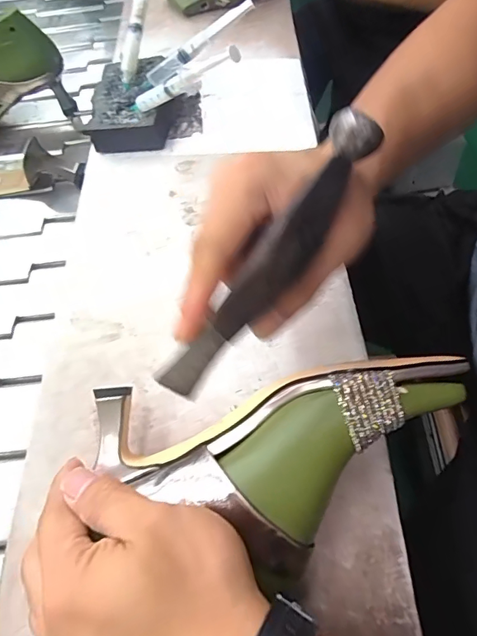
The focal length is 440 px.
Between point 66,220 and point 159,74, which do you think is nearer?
point 159,74

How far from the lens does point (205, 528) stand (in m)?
0.23

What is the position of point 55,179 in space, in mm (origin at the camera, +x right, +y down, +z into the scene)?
(-227, -176, 551)

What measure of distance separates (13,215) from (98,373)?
0.942ft

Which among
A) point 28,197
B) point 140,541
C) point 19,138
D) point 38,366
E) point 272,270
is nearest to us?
point 272,270

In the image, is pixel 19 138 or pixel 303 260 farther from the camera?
pixel 19 138

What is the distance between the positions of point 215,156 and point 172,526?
351 millimetres

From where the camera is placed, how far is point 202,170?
44.5cm

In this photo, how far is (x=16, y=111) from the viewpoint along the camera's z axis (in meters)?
0.62

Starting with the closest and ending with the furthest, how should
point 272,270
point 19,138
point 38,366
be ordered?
1. point 272,270
2. point 38,366
3. point 19,138

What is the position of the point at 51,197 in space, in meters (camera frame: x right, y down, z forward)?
(-0.229, -0.153, 0.550)

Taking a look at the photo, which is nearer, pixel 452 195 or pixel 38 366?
pixel 38 366

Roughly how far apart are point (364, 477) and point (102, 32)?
0.79 metres

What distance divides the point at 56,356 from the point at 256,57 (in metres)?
0.43

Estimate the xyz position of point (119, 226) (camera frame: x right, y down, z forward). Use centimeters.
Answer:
(-11.4, -9.2, 43.2)

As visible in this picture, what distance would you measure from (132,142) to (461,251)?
395 millimetres

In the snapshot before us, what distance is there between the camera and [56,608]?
21.5 centimetres

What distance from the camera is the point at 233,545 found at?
23.2cm

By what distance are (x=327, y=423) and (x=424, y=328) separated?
11.65 inches

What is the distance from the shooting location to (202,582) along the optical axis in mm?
213

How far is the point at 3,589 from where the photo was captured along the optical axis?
0.31 m

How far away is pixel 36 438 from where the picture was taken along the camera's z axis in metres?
0.35

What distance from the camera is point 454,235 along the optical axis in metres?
0.49
